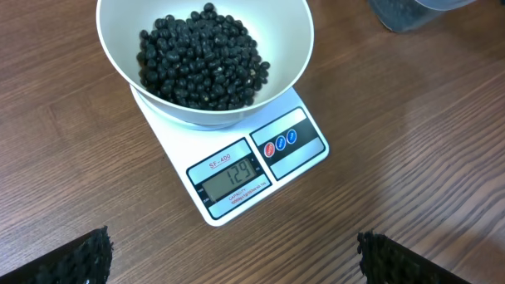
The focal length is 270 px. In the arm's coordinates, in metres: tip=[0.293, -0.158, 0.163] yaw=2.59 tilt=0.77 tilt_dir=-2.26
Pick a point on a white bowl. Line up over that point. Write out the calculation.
White bowl: pixel (276, 19)
Where the gripper would land: (217, 238)
Error right in the picture ≈ 0.046 m
Error up in the picture ≈ 0.202 m
Picture right, in the arm's axes = (cos(yaw), sin(yaw)) = (cos(2.59), sin(2.59)) = (-0.852, 0.524)
Picture up, in the arm's axes = (-sin(yaw), cos(yaw)) = (-0.524, -0.852)
Move = error right × picture right + error up × picture up = 0.046 × (-0.852, 0.524) + 0.202 × (-0.524, -0.852) = (-0.145, -0.148) m
Goal = tip + move = (0.293, -0.158) + (-0.145, -0.148) = (0.148, -0.306) m
Length of the move = √((-0.145)² + (-0.148)²) = 0.207 m
Lined up before the move (within 0.02 m)? 0.207 ≥ 0.02, so no
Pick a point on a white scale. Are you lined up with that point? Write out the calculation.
White scale: pixel (238, 161)
Where the gripper would land: (217, 238)
Error right in the picture ≈ 0.017 m
Error up in the picture ≈ 0.073 m
Picture right, in the arm's axes = (cos(yaw), sin(yaw)) = (cos(2.59), sin(2.59)) = (-0.852, 0.524)
Picture up, in the arm's axes = (-sin(yaw), cos(yaw)) = (-0.524, -0.852)
Move = error right × picture right + error up × picture up = 0.017 × (-0.852, 0.524) + 0.073 × (-0.524, -0.852) = (-0.053, -0.053) m
Goal = tip + move = (0.293, -0.158) + (-0.053, -0.053) = (0.240, -0.211) m
Length of the move = √((-0.053)² + (-0.053)²) = 0.075 m
Lined up (within 0.02 m)? 0.075 ≥ 0.02, so no
